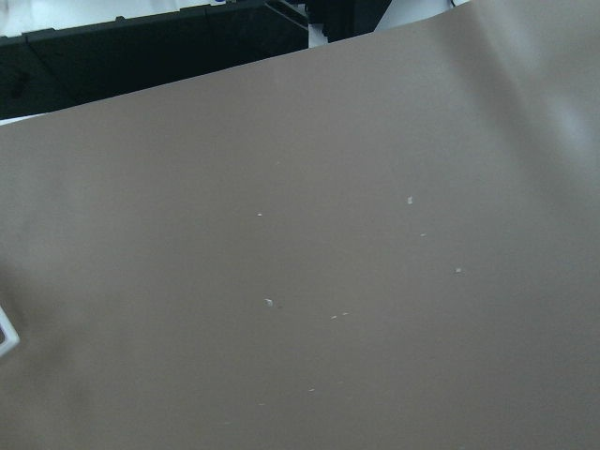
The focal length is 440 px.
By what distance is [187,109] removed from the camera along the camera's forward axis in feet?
1.54

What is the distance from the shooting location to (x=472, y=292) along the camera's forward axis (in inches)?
15.71

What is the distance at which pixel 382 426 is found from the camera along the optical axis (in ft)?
1.18

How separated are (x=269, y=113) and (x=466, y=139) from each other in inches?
8.18

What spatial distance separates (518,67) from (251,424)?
18.08 inches

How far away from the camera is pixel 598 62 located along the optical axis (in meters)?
0.48

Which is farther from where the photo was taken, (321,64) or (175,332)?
(321,64)

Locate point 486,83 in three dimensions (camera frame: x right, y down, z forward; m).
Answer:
(0.203, -0.157, 0.477)

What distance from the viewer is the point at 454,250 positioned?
412mm

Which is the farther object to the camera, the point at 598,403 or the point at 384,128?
the point at 384,128

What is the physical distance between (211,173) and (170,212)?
56 mm

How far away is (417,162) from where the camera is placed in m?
0.44

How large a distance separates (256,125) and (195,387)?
26.4 centimetres

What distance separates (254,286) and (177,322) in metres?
0.07

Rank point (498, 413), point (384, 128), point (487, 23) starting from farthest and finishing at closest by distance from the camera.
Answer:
point (487, 23) → point (384, 128) → point (498, 413)

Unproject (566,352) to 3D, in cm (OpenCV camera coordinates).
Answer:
(23.3, 11.0, 38.0)

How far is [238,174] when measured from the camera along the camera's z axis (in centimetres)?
44.1

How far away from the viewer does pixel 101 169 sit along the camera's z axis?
0.44m

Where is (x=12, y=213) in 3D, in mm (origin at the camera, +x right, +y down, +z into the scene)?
(-283, -14, 427)

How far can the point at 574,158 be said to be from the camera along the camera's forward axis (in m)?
0.45

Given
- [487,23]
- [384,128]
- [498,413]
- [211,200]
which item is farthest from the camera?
[487,23]

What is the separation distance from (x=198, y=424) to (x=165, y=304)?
0.349 feet
